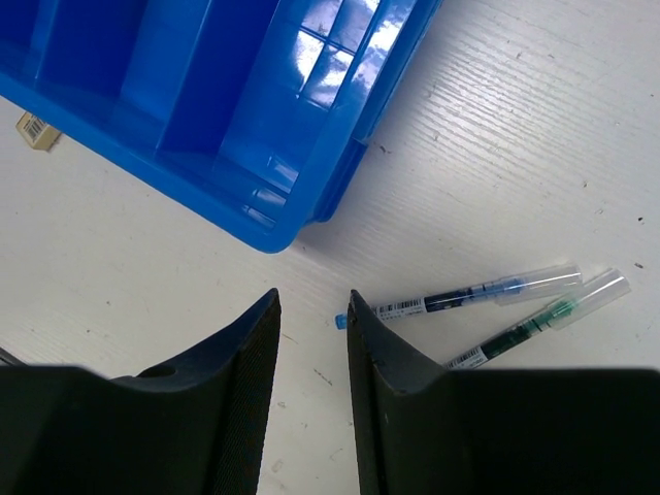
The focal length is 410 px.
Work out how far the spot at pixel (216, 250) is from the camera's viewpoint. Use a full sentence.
The z-distance from the camera to the spot at pixel (216, 250) is 27.8 cm.
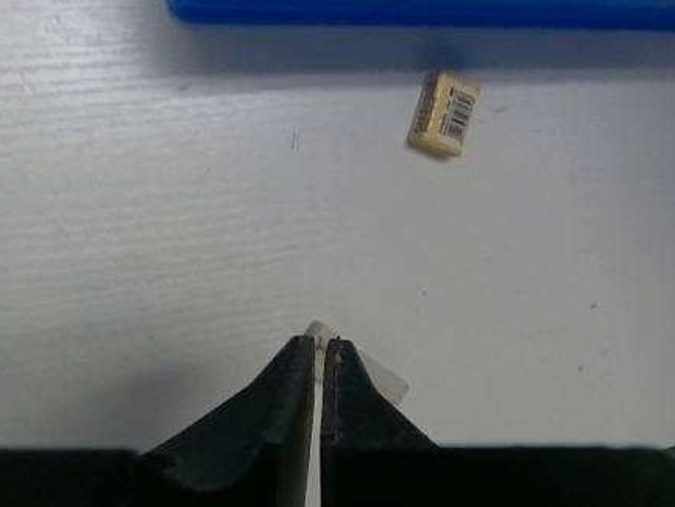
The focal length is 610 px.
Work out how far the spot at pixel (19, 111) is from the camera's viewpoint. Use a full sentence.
The z-distance from the camera to the spot at pixel (19, 111) is 21.8 cm.
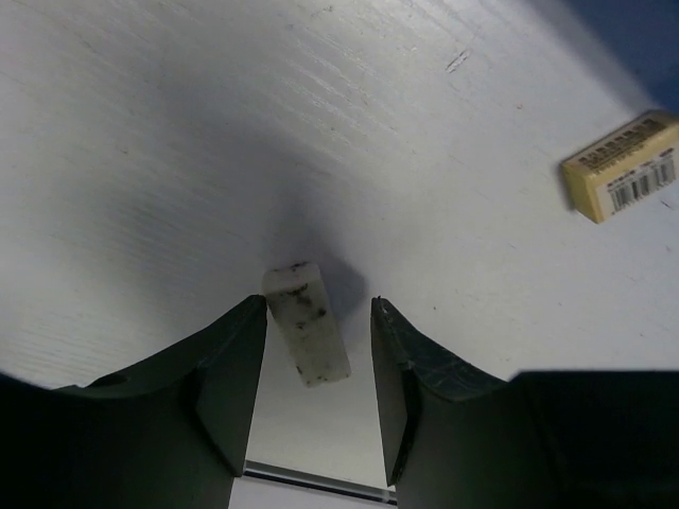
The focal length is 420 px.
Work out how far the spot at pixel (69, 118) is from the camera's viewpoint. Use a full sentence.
The z-distance from the camera to the spot at pixel (69, 118) is 11.3 cm.
